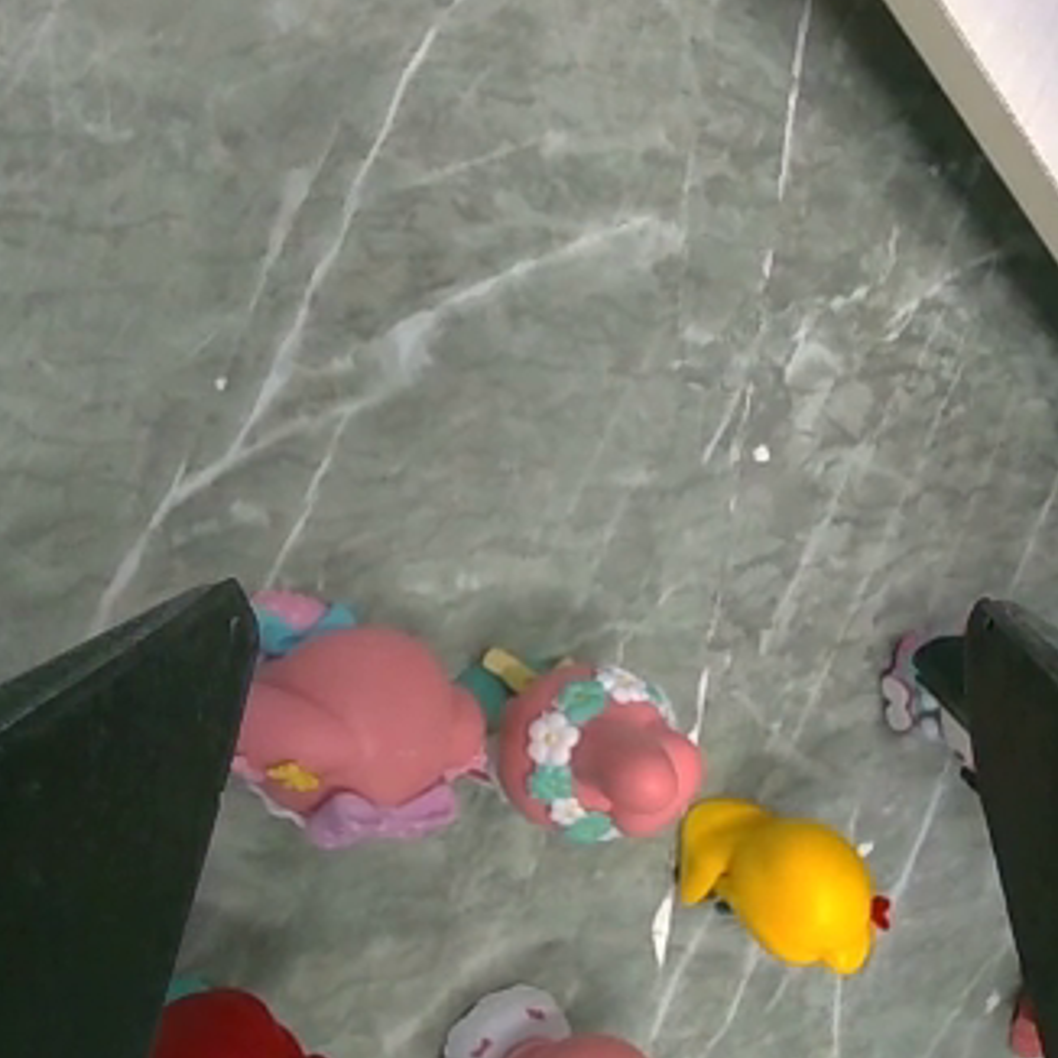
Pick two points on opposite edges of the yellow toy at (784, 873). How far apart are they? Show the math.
Real size: about 3.5 cm
Edges: (749, 933), (815, 822)
Apparent size = sqrt((815 - 749)^2 + (933 - 822)^2) = 129 px
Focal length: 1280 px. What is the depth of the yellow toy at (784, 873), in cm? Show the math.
Distance from the camera = focal length * real size / apparent size = 1280 * 3.5 / 129 = 34.7 cm
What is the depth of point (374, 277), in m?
0.297
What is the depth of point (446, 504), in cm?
31.3
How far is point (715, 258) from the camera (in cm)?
36.5
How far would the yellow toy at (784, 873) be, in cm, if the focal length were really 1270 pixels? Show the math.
Distance from the camera = focal length * real size / apparent size = 1270 * 3.5 / 129 = 34.5 cm
